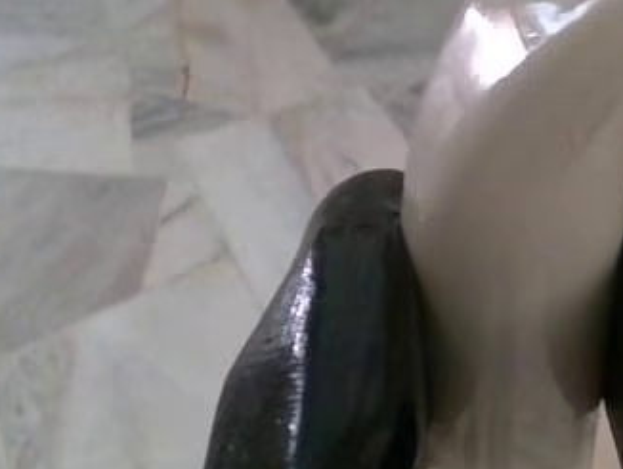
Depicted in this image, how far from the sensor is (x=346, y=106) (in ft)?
3.957

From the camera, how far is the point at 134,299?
3.279ft

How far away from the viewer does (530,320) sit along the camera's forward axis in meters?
0.070

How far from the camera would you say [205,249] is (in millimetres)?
1039

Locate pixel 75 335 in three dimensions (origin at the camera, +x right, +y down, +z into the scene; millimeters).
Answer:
(-279, 119, 973)

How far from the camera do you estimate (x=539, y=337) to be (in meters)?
0.072

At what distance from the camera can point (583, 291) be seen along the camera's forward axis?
6.9 cm

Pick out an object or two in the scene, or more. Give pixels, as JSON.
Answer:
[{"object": "dustpan handle", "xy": [595, 100]}]

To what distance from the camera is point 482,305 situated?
2.72 inches

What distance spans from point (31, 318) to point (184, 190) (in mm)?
258

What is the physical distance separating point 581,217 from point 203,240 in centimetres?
100.1

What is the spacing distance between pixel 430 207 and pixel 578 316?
0.73 inches

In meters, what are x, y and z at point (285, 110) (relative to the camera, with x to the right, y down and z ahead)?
(-0.038, -0.194, 1.208)

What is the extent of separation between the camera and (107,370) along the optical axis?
940 mm
